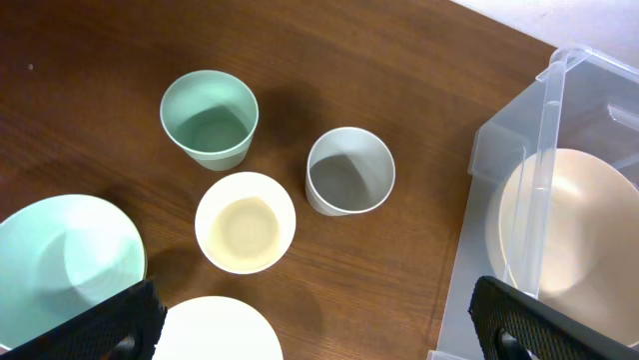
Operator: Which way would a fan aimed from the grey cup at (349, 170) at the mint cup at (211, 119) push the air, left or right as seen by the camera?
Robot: Left.
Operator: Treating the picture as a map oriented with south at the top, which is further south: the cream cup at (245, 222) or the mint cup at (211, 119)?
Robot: The mint cup.
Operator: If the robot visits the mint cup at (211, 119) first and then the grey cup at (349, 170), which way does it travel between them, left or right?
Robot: Right.
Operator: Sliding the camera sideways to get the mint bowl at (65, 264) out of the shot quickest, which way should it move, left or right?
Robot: Right.
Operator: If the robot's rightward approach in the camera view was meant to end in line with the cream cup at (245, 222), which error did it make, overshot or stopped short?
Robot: Overshot.
